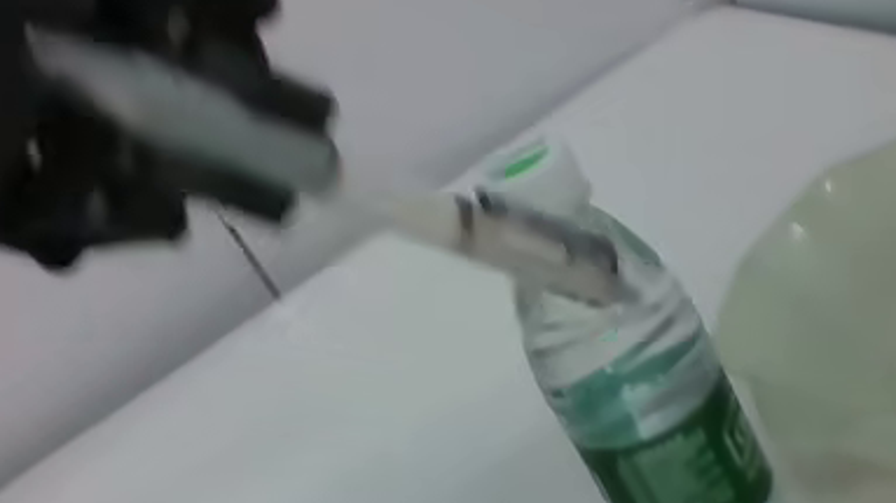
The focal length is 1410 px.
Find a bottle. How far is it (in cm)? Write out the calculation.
Location: (632, 382)
Opposite edges: (554, 410), (707, 334)
Span in pixels = √((707 - 554)² + (410 - 334)²) = 171 px
True span ≈ 5.8 cm
Depth = focal length · true span / span in pixels = 1410 · 5.8 / 171 = 47.8 cm
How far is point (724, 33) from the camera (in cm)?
93.3
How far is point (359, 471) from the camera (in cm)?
71.0
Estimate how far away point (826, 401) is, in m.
0.54
